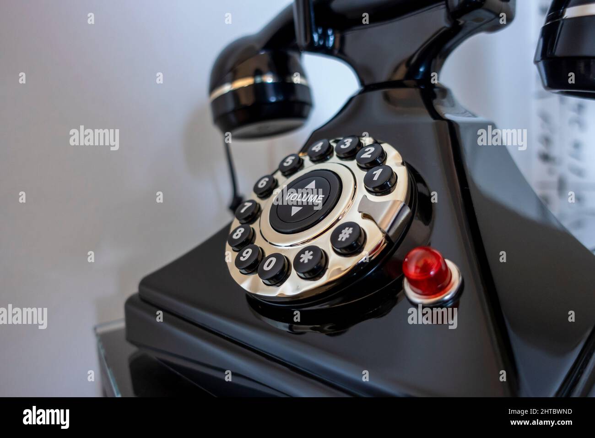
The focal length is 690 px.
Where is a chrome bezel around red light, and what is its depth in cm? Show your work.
Location: (437, 297)
Edge pixels: (408, 299), (462, 279)
Apparent span = sqrt((462 - 408)**2 + (299 - 279)**2) = 58 px
Physical span ~ 2.0 cm
Distance from the camera = focal length * physical span / apparent span = 690 * 2.0 / 58 = 23.8 cm
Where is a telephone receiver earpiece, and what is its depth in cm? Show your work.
Location: (261, 83)
Edge pixels: (241, 138), (289, 7)
Apparent span = sqrt((289 - 241)**2 + (138 - 7)**2) = 140 px
Physical span ~ 8.1 cm
Distance from the camera = focal length * physical span / apparent span = 690 * 8.1 / 140 = 39.9 cm
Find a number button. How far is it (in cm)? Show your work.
Location: (310, 262)
Edge pixels: (298, 275), (321, 250)
Apparent span = sqrt((321 - 298)**2 + (275 - 250)**2) = 34 px
Physical span ~ 1.3 cm
Distance from the camera = focal length * physical span / apparent span = 690 * 1.3 / 34 = 26.4 cm
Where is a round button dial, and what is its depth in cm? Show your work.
Location: (320, 219)
Edge pixels: (236, 281), (400, 156)
Apparent span = sqrt((400 - 236)**2 + (281 - 156)**2) = 206 px
Physical span ~ 8.2 cm
Distance from the camera = focal length * physical span / apparent span = 690 * 8.2 / 206 = 27.5 cm
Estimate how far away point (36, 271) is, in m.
0.393
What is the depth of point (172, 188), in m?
0.456
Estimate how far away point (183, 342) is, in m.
0.284
